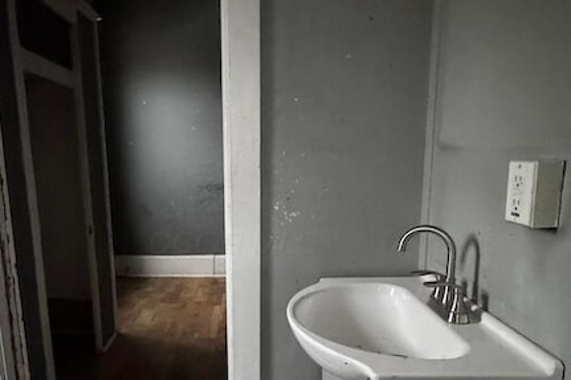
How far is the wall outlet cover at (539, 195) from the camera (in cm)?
82.3
